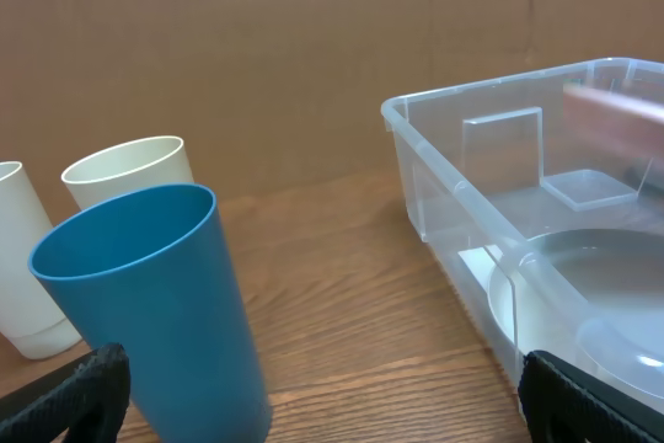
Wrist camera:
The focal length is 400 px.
**Question:** Which is it in the photo: is the container at x=577, y=246 up or down from the blue cup at x=181, y=318?
**Answer:** up

**Question:** Moving the container at x=577, y=246 horizontally to reach the blue cup at x=181, y=318: right or left?
**Answer:** left

**Question:** With the camera as the reference point, is the blue cup at x=181, y=318 closer or farther than the container at x=577, y=246?
**Answer:** closer

